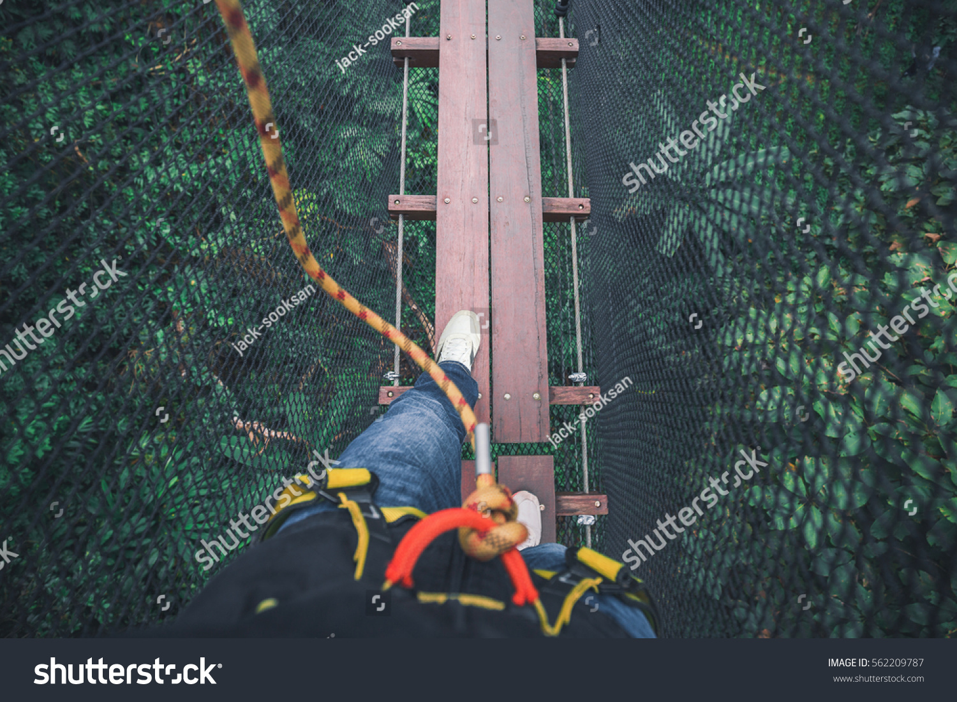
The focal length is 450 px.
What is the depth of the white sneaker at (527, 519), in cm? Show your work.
Edge pixels: (525, 490), (530, 546)
Actual size across the view: about 14.5 cm
Apparent size = sqrt((530 - 525)^2 + (546 - 490)^2) = 56 px
Depth = focal length * actual size / apparent size = 450 * 14.5 / 56 = 116.5 cm
